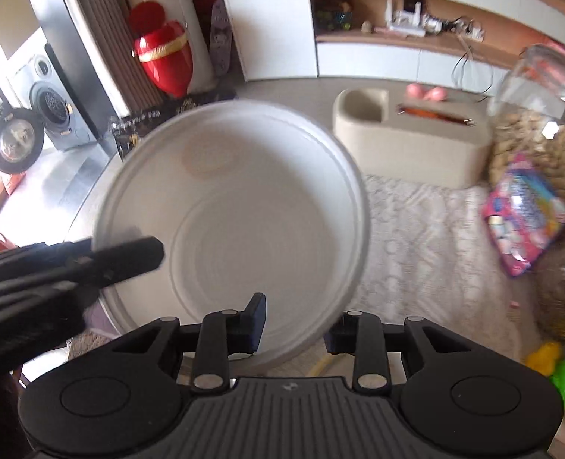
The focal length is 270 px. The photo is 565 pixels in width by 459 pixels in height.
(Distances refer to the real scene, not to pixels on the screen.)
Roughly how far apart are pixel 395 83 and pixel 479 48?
666mm

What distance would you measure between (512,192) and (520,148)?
67 millimetres

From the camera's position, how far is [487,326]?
0.867 ft

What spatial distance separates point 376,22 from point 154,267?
1.819 meters

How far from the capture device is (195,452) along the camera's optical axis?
0.034 meters

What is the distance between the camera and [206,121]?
128 millimetres

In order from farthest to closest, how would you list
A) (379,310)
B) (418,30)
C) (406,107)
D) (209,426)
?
1. (418,30)
2. (406,107)
3. (379,310)
4. (209,426)

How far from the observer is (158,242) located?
0.142 meters

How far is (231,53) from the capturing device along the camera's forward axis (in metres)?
1.604

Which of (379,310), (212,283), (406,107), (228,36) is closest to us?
(212,283)

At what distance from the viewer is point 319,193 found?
0.125 meters

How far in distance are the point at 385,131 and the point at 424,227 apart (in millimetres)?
147

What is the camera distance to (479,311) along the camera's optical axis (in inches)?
10.97

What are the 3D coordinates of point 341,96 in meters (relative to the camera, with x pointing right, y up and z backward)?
(0.091, 0.211, -0.399)

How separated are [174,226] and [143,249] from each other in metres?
0.022

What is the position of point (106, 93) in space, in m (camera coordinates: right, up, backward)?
(-1.027, 0.788, -1.233)

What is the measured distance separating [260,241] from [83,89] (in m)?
1.826

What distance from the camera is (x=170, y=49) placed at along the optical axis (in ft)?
3.410

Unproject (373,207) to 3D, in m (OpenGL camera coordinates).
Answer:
(0.133, 0.032, -0.394)

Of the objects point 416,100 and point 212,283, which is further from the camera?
point 416,100

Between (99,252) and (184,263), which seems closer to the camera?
(99,252)

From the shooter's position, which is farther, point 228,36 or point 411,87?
point 228,36

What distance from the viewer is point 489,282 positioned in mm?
293
